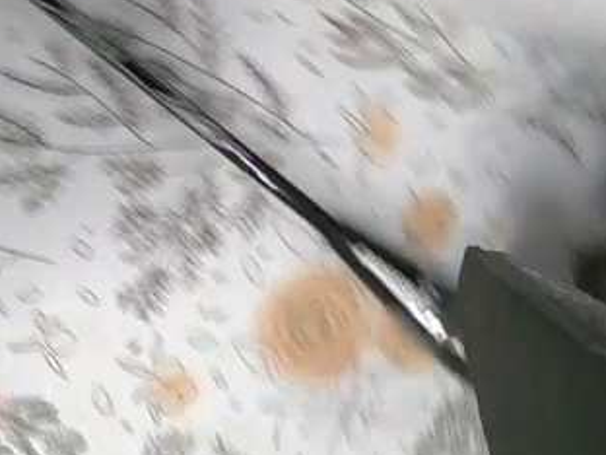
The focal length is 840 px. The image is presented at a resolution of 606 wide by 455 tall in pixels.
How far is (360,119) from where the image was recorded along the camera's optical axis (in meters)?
0.282

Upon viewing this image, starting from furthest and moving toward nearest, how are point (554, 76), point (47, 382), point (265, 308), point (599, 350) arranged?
point (554, 76) > point (265, 308) > point (47, 382) > point (599, 350)

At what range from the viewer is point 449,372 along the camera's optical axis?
31.3 centimetres

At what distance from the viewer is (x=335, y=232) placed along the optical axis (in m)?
0.285

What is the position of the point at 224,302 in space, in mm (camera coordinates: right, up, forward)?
(-26, -24, 274)

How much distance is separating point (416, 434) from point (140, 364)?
10.7cm

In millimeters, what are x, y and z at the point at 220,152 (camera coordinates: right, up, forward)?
(-27, 24, 264)

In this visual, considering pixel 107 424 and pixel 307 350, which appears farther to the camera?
pixel 307 350

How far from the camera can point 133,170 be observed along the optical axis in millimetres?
255

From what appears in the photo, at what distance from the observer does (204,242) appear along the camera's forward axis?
0.878ft

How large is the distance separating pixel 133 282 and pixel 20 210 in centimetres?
4.2

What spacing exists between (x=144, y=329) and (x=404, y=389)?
9.9 cm

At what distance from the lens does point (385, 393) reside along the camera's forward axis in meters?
0.304

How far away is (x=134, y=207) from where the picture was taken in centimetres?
25.7

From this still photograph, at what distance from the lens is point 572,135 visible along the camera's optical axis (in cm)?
31.7

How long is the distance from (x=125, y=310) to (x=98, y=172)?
45 mm

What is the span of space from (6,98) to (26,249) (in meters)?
0.046

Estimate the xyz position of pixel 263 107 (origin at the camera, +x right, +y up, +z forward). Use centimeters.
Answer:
(-1.3, 3.9, 26.8)

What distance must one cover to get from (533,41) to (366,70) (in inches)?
2.66

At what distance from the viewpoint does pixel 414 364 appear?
30.7 cm

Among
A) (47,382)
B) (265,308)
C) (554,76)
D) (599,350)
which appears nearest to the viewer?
(599,350)

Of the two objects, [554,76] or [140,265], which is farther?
[554,76]
